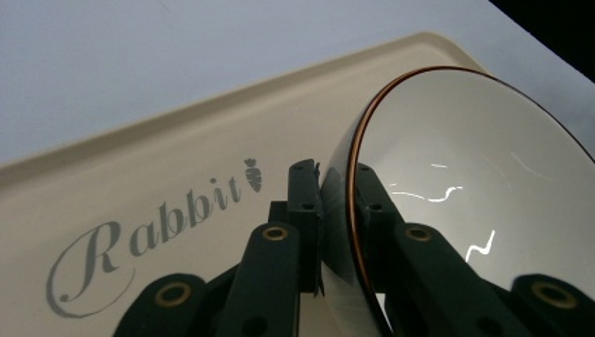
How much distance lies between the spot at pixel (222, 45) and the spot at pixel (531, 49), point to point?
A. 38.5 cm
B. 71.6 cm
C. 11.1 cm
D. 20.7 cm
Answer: A.
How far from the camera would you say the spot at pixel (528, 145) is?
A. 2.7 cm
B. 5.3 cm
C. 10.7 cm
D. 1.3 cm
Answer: C.
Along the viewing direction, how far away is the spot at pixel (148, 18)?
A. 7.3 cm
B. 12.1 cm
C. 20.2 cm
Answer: C.
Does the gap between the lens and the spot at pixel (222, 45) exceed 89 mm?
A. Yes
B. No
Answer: A.
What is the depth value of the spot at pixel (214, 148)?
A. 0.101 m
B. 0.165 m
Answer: B.
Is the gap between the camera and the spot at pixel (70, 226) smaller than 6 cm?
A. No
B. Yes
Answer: A.
